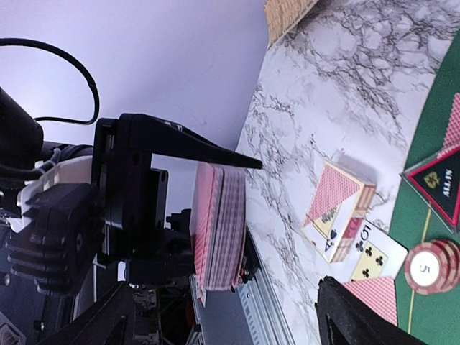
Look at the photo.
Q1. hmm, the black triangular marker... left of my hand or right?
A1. The black triangular marker? right.

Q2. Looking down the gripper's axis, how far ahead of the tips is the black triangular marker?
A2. Estimated 59 millimetres.

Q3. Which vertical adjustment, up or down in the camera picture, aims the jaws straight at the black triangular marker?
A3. Up, in the camera frame.

